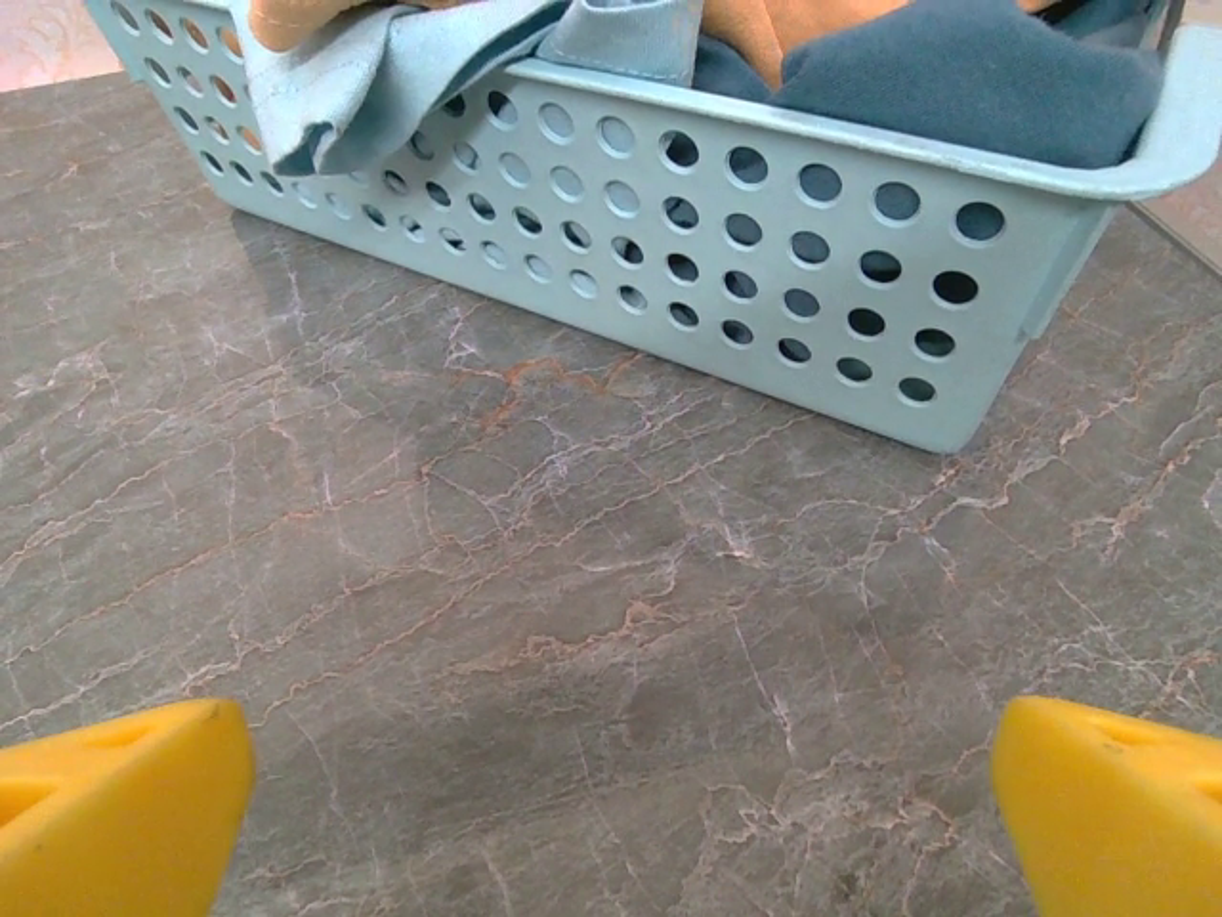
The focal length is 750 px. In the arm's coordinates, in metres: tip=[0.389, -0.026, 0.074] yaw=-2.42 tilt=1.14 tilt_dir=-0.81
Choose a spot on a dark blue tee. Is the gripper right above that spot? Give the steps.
Dark blue tee: pixel (955, 75)
Spot straight below the gripper: (647, 837)
Offset right in the picture ≈ 0.056 m
Offset up in the picture ≈ 0.088 m
Picture right, in the arm's axes = (cos(yaw), sin(yaw)) = (cos(-2.42), sin(-2.42)) = (-0.751, -0.661)
Picture up, in the arm's axes = (-sin(yaw), cos(yaw)) = (0.661, -0.751)
Move = offset right * picture right + offset up * picture up = 0.056 * (-0.751, -0.661) + 0.088 * (0.661, -0.751) = (0.016, -0.103) m
Target = tip + move = (0.389, -0.026) + (0.016, -0.103) = (0.405, -0.129) m
Length of the move = sqrt(0.016^2 + (-0.103)^2) = 0.104 m
Lined up (within 0.02 m)? 0.104 >= 0.02, so no
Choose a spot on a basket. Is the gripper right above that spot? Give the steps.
Basket: pixel (764, 241)
Spot straight below the gripper: (647, 837)
Offset right in the picture ≈ 0.031 m
Offset up in the picture ≈ 0.103 m
Picture right, in the arm's axes = (cos(yaw), sin(yaw)) = (cos(-2.42), sin(-2.42)) = (-0.751, -0.661)
Picture up, in the arm's axes = (-sin(yaw), cos(yaw)) = (0.661, -0.751)
Move = offset right * picture right + offset up * picture up = 0.031 * (-0.751, -0.661) + 0.103 * (0.661, -0.751) = (0.045, -0.098) m
Target = tip + move = (0.389, -0.026) + (0.045, -0.098) = (0.434, -0.124) m
Length of the move = sqrt(0.045^2 + (-0.098)^2) = 0.108 m
Lined up (within 0.02 m)? 0.108 >= 0.02, so no
